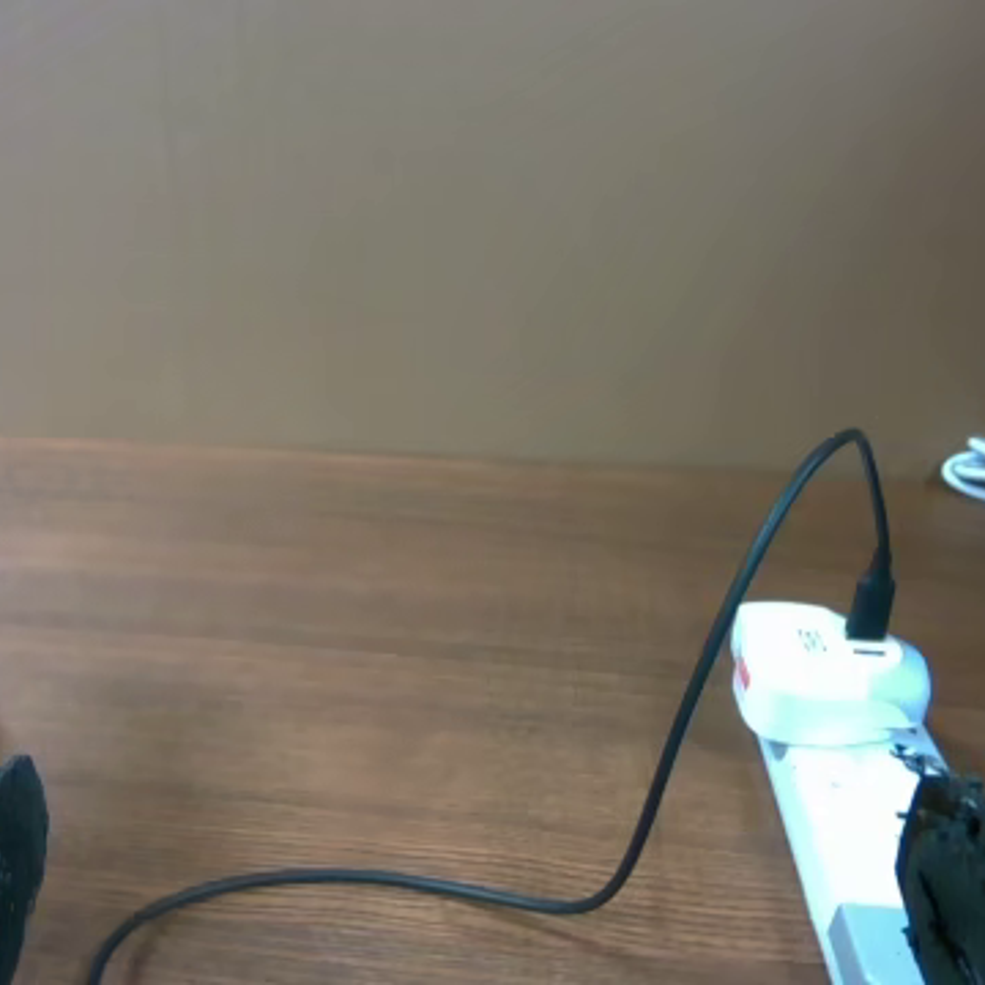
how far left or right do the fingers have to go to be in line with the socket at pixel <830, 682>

13.2 cm right

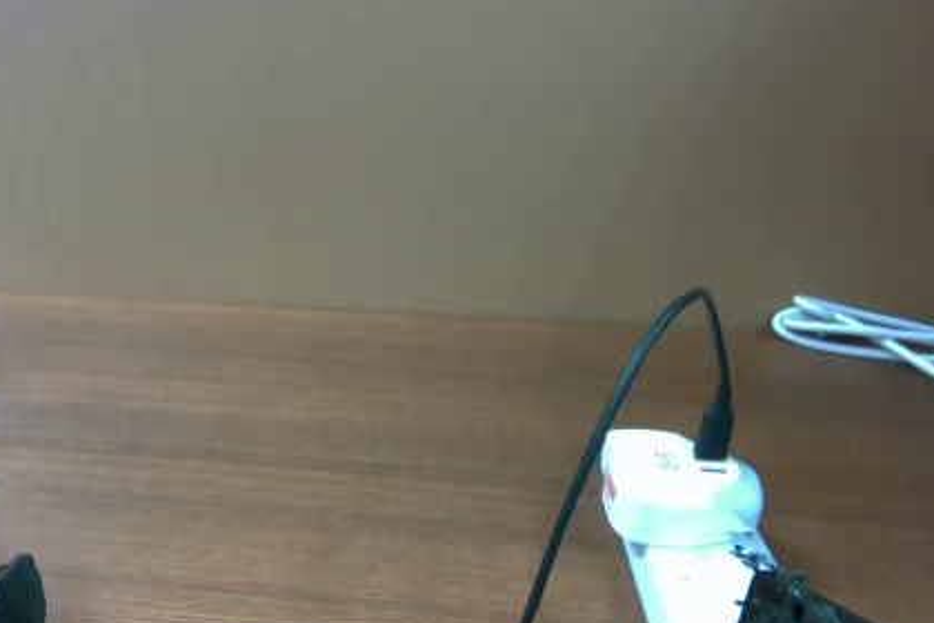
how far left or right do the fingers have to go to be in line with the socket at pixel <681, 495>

13.2 cm right

